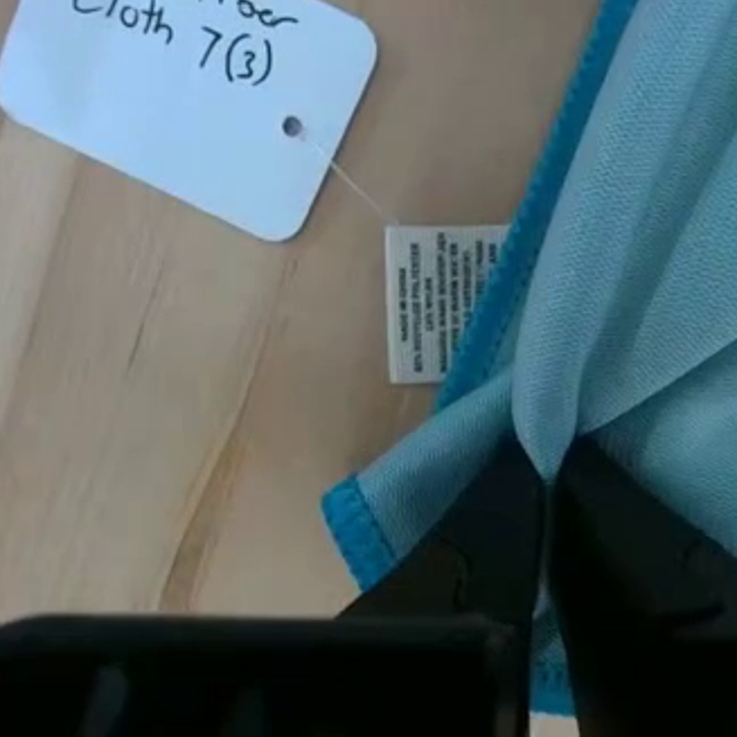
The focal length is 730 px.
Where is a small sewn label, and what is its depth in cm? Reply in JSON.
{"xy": [433, 300], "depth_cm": 10.3}
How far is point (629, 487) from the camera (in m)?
0.084
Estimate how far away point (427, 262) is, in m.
0.102
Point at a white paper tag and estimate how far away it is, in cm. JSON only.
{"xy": [185, 66], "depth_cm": 9.8}
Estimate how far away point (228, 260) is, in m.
0.100
